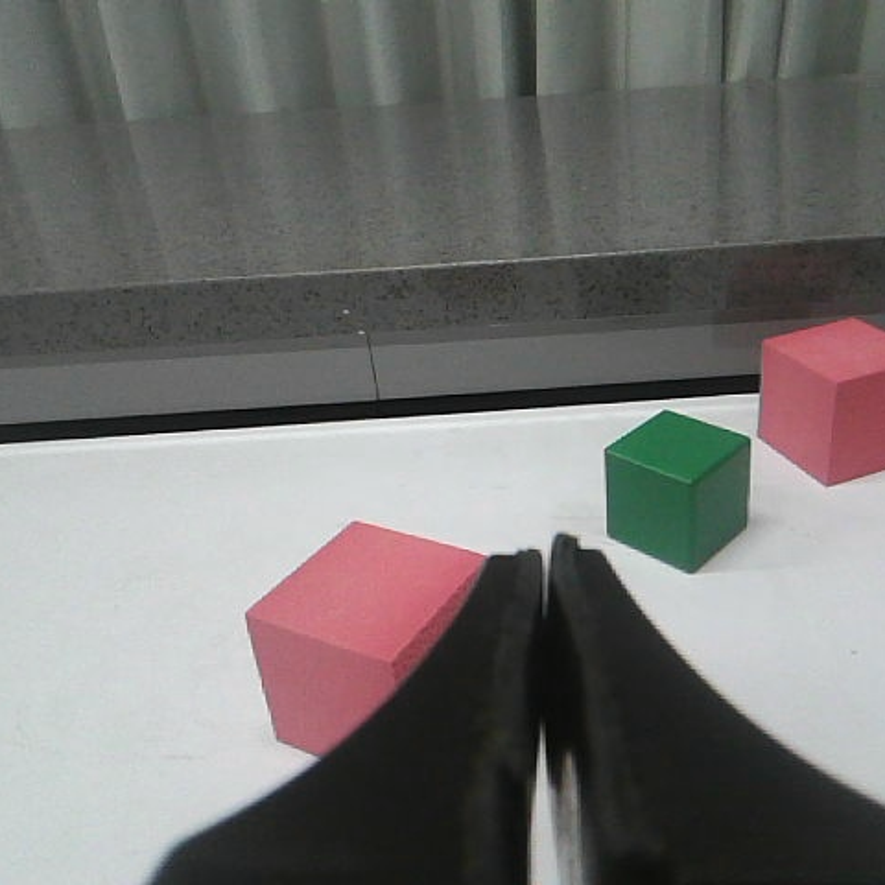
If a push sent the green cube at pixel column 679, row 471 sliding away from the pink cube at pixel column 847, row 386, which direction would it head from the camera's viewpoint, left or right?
Left
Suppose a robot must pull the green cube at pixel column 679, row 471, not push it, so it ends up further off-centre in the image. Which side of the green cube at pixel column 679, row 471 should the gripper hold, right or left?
Right
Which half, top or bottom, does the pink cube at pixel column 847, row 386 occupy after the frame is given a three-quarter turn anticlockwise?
Bottom
